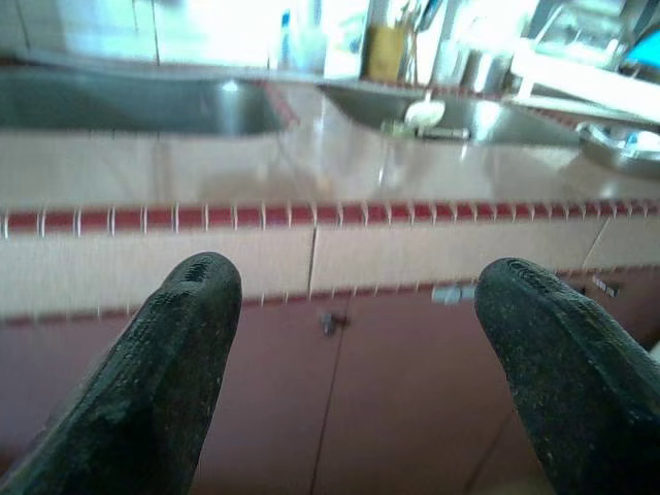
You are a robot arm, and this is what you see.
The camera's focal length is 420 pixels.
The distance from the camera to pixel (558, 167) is forty-six centimetres.
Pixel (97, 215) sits twenty-six centimetres from the camera.
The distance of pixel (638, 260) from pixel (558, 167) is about thirteen centimetres.
